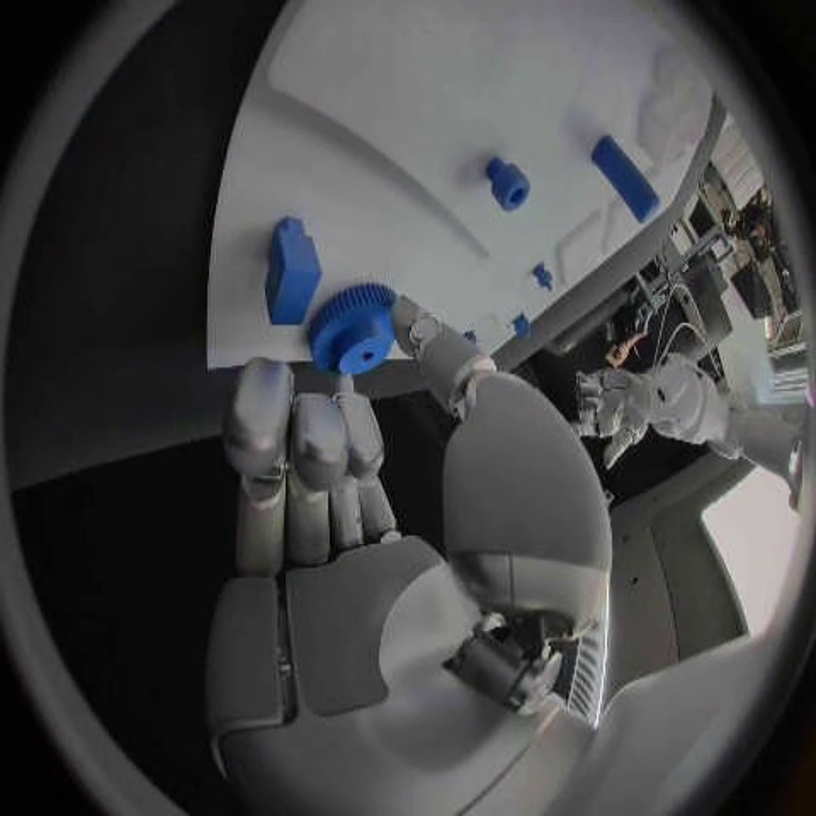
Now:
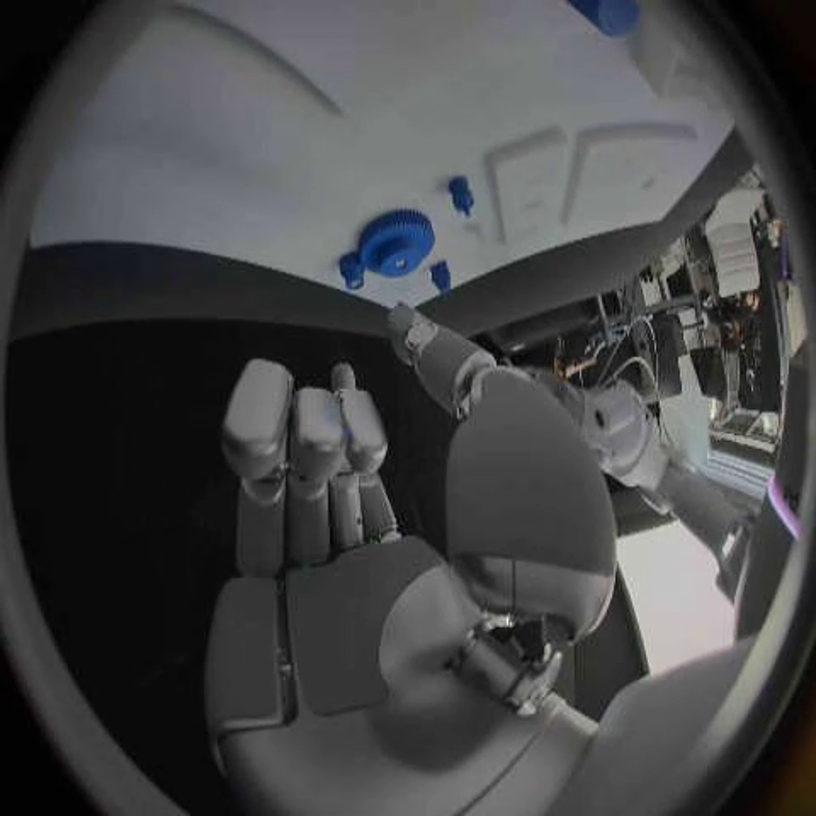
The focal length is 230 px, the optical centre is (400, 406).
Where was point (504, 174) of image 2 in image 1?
[566, 253]
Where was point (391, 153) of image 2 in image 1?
[504, 269]
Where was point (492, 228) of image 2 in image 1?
[555, 281]
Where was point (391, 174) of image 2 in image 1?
[501, 280]
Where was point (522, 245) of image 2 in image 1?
[574, 280]
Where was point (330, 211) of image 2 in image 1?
[460, 313]
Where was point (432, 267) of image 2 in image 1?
[514, 322]
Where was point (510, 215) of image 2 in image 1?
[568, 269]
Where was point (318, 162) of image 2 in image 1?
[463, 287]
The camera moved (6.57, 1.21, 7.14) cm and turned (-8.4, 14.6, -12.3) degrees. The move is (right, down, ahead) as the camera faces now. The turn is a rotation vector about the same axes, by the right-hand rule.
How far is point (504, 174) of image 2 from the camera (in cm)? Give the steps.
In image 1: (566, 253)
Lens distortion: too large to triangulate
Depth ≈ 11.1 cm
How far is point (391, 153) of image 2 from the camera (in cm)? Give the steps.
In image 1: (504, 269)
Lens distortion: too large to triangulate
Depth ≈ 9.5 cm
